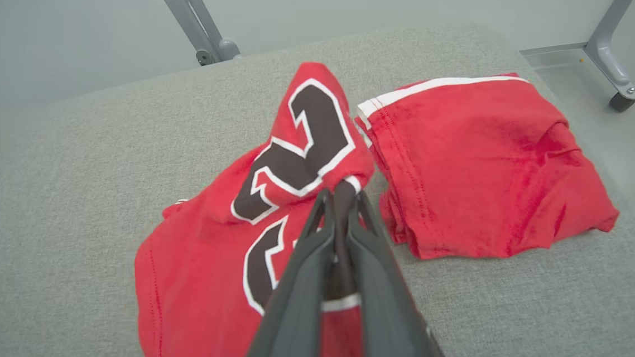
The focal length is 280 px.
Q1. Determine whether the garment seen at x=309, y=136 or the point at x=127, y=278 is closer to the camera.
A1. garment seen at x=309, y=136

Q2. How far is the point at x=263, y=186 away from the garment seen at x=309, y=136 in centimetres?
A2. 3.6

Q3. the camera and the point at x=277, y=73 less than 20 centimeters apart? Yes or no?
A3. no

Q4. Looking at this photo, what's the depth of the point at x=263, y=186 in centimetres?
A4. 12.7

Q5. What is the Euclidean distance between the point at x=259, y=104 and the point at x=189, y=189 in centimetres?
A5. 12.2

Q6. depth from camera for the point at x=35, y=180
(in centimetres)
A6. 32.7

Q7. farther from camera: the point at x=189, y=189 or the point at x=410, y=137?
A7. point at x=189, y=189

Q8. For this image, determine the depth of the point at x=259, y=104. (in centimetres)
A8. 32.1

